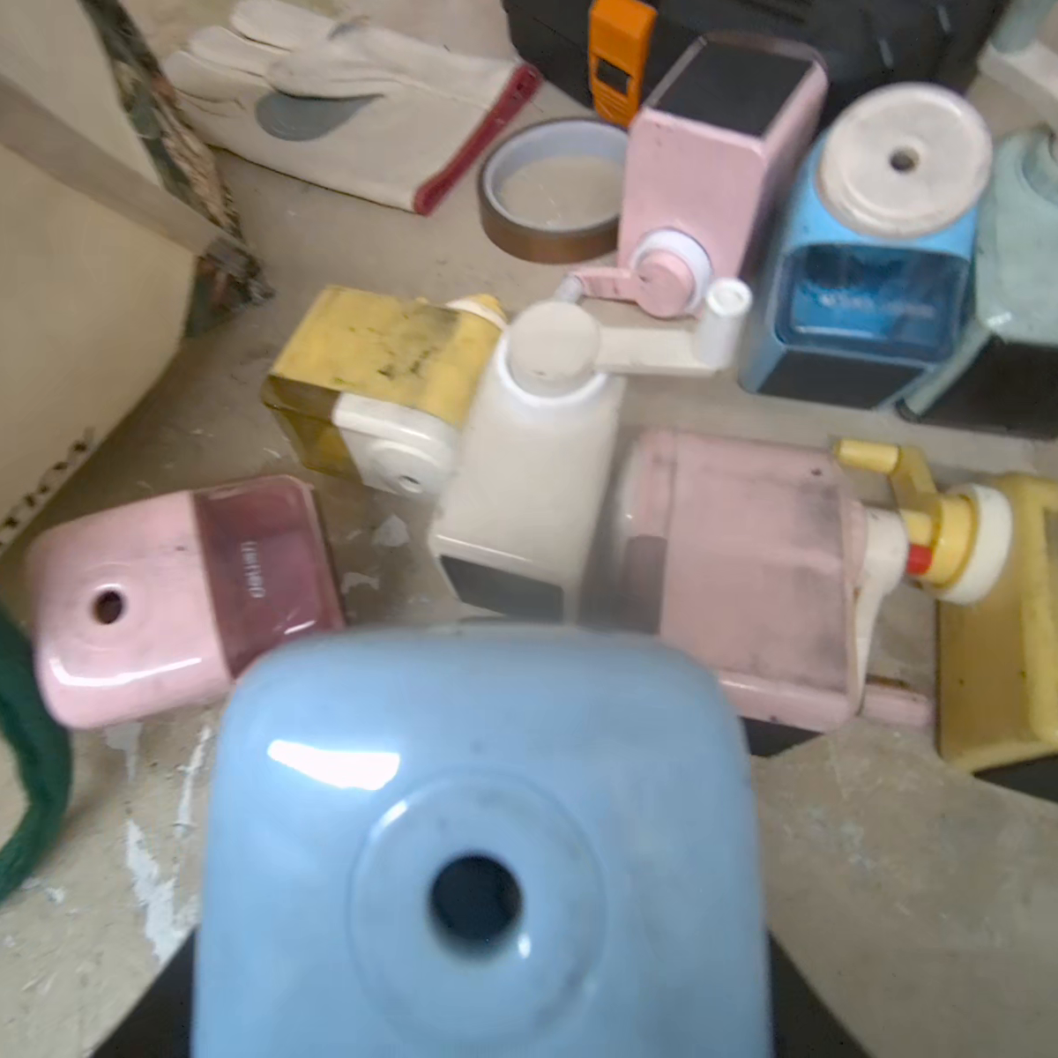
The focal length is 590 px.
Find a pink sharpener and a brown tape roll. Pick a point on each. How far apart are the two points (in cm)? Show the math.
Pink sharpener: at (178, 582), depth ≈ 16.1 cm
Brown tape roll: at (566, 137), depth ≈ 32.5 cm
Gap across the image ≈ 25.1 cm
Depth gap = 32.5 − 16.1 = 16.4 cm
Total distance = √(gap across the image² + depth gap²) = √(25.1² + 16.4²) = 30.0 cm
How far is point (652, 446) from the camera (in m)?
0.179
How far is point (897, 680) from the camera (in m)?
0.194
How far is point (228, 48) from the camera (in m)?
0.409
